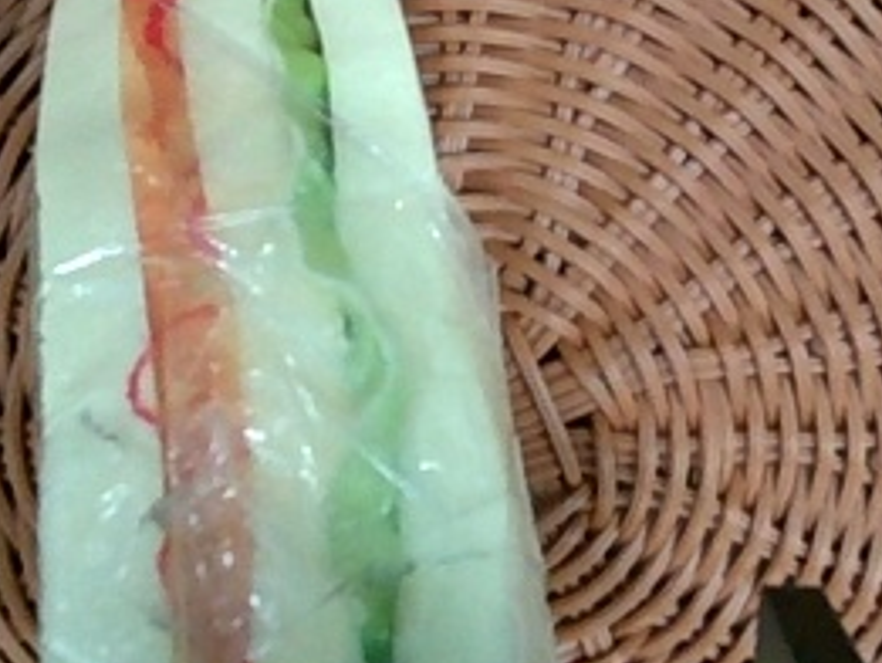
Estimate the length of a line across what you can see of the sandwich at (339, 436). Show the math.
Real size ~ 4.9 cm
Endpoints: (39, 438), (512, 435)
Size in the image = sqrt((512 - 39)**2 + (438 - 435)**2) = 473 px
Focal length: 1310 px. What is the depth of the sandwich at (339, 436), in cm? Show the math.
Distance from the camera = focal length * real size / size in the image = 1310 * 4.9 / 473 = 13.6 cm
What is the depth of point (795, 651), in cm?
13.0
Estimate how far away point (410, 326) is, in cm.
14.4
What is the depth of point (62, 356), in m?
0.140
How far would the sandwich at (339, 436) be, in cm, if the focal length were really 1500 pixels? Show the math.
Distance from the camera = focal length * real size / size in the image = 1500 * 4.9 / 473 = 15.5 cm
